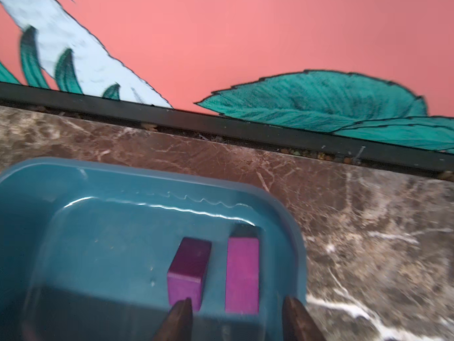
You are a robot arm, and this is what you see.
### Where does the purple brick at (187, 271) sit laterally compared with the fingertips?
Probably 4.0 centimetres to the left.

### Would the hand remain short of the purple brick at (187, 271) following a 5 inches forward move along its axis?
no

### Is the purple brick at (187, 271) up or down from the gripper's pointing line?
It's down.

